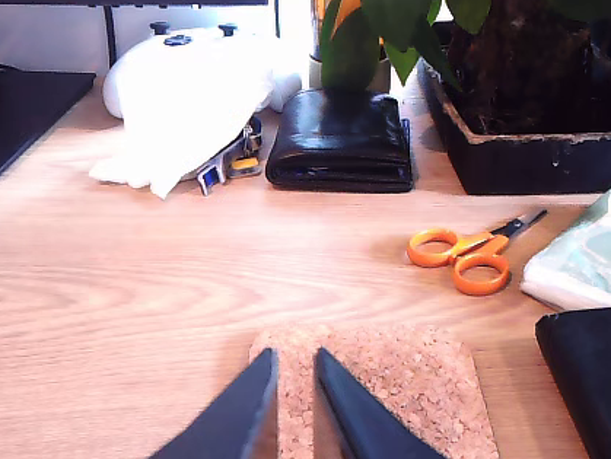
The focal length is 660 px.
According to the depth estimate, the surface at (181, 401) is 0.285 m from the camera.
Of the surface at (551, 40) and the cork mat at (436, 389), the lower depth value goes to the cork mat at (436, 389).
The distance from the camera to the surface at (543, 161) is 0.401 m.
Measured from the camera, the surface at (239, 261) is 0.368 m away.
